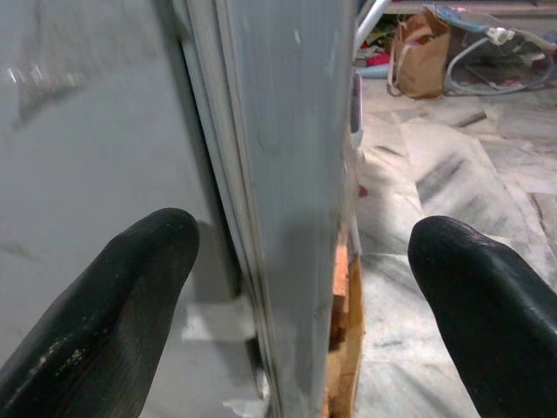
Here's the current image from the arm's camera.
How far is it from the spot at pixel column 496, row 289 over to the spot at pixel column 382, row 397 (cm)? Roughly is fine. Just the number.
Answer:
83
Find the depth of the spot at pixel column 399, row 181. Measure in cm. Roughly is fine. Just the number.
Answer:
121
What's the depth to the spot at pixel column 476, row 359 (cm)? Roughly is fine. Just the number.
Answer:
7
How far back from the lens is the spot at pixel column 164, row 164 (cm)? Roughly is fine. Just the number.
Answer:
11
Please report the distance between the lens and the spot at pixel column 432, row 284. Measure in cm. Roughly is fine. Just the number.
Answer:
9
